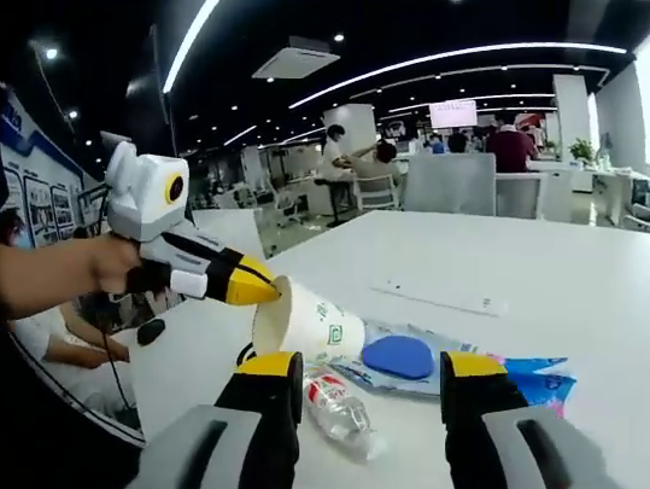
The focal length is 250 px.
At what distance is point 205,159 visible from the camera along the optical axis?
560.9cm

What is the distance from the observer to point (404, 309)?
18.85 inches

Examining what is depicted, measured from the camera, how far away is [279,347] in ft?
0.598

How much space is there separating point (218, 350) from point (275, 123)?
6179 mm

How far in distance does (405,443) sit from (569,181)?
3.025 m

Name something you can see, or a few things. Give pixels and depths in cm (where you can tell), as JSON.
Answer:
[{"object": "white table", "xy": [586, 297]}, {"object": "small plastic bottle", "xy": [341, 411], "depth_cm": 24.4}, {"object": "paper cup", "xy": [309, 321], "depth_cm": 19.4}]

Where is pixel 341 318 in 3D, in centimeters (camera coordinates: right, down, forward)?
(1.4, 6.4, 21.8)

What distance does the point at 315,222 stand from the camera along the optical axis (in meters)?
4.297

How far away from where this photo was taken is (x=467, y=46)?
2489mm

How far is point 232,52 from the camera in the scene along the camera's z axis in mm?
2594

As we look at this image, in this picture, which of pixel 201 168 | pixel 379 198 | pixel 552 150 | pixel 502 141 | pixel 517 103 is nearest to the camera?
pixel 502 141

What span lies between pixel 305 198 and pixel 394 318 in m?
4.637

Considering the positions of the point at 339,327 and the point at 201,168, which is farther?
the point at 201,168

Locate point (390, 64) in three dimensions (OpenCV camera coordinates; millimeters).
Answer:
(954, -2972, 3370)

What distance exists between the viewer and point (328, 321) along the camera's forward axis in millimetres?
206

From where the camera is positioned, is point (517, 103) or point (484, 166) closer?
point (484, 166)

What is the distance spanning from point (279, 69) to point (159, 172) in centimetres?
370.6

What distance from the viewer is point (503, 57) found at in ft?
8.521
